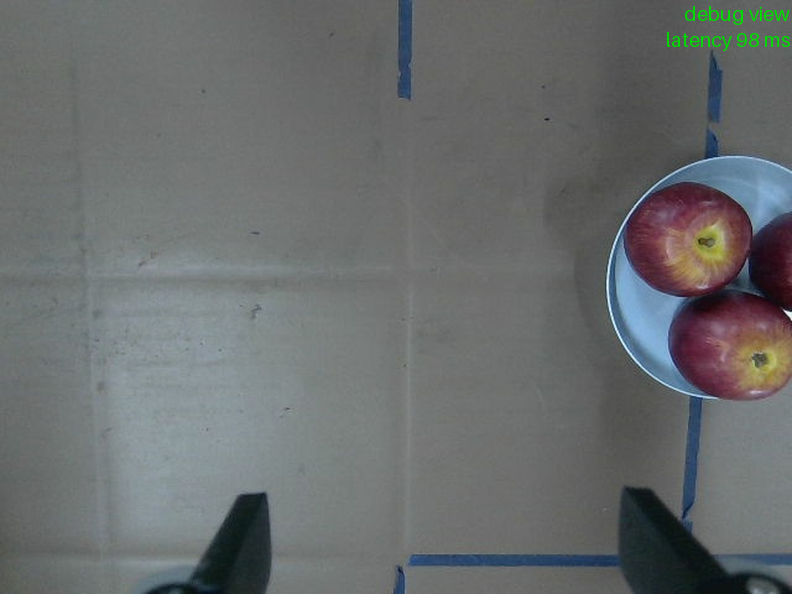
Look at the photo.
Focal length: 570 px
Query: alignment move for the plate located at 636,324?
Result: 17.0 cm to the right, then 0.8 cm up
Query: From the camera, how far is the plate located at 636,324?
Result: About 44.4 cm
